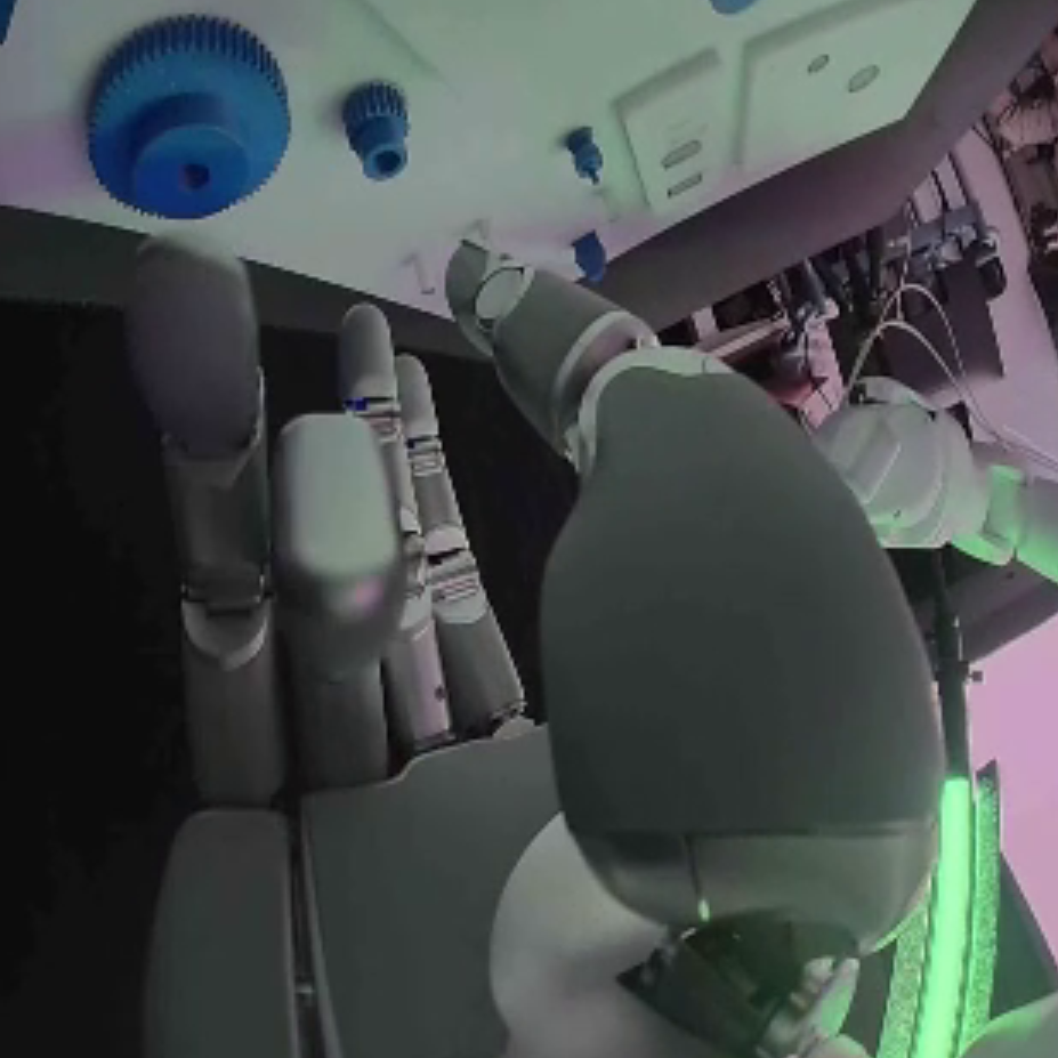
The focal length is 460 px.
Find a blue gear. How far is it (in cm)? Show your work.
Position in the image: (374, 121)
Edge pixels: (374, 83), (374, 179)
Span in pixels = 179 − 83 = 96 px
Real span ≈ 2.7 cm
Depth = focal length × real span ÷ span in pixels = 460 × 2.7 ÷ 96 = 12.9 cm
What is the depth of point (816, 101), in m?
0.211
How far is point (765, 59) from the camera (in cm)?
16.9
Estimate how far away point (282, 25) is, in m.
0.097
